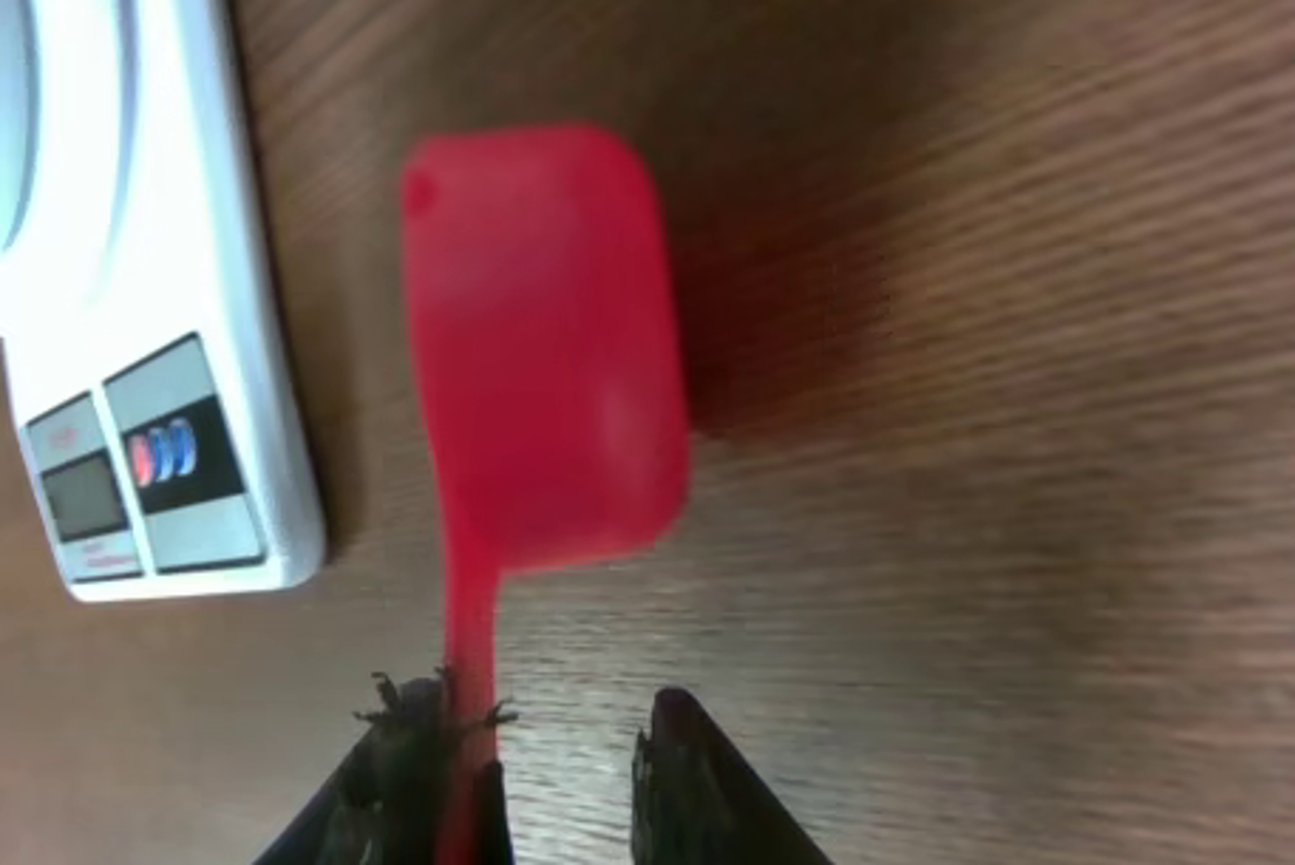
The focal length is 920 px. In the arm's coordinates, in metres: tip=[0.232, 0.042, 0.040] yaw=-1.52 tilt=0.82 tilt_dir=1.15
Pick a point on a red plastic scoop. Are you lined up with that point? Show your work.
Red plastic scoop: at (573, 438)
Spot straight below the gripper: (809, 610)
Offset right in the picture: about -0.006 m
Offset up in the picture: about 0.029 m
Picture right, in the arm's axes = (cos(yaw), sin(yaw)) = (cos(-1.52), sin(-1.52)) = (0.051, -0.999)
Picture up, in the arm's axes = (-sin(yaw), cos(yaw)) = (0.999, 0.051)
Move = offset right * picture right + offset up * picture up = -0.006 * (0.051, -0.999) + 0.029 * (0.999, 0.051) = (0.029, 0.007) m
Goal = tip + move = (0.232, 0.042) + (0.029, 0.007) = (0.261, 0.049) m
Length of the move = sqrt(0.029^2 + 0.007^2) = 0.030 m
Lined up (within 0.02 m)? 0.030 >= 0.02, so no
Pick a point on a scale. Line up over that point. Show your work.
Scale: at (120, 293)
Spot straight below the gripper: (809, 610)
Offset right in the picture: about -0.183 m
Offset up in the picture: about 0.046 m
Picture right, in the arm's axes = (cos(yaw), sin(yaw)) = (cos(-1.52), sin(-1.52)) = (0.051, -0.999)
Picture up, in the arm's axes = (-sin(yaw), cos(yaw)) = (0.999, 0.051)
Move = offset right * picture right + offset up * picture up = -0.183 * (0.051, -0.999) + 0.046 * (0.999, 0.051) = (0.037, 0.185) m
Goal = tip + move = (0.232, 0.042) + (0.037, 0.185) = (0.269, 0.227) m
Length of the move = sqrt(0.037^2 + 0.185^2) = 0.189 m
Lined up before moving (within 0.02 m)? 0.189 >= 0.02, so no
